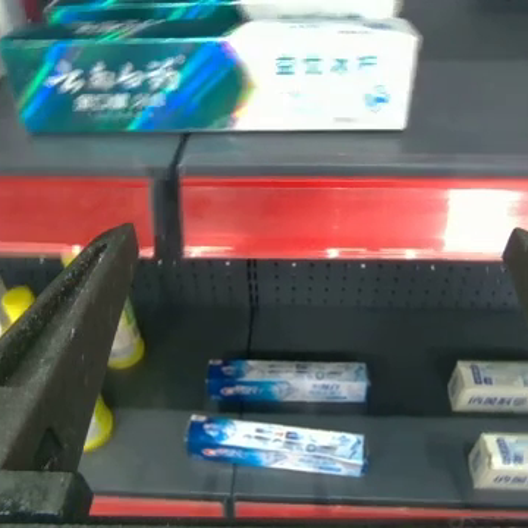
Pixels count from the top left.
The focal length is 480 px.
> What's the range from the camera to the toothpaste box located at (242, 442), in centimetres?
52.8 cm
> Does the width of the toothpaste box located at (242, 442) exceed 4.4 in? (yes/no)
No
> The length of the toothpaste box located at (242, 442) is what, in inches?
7.8 in
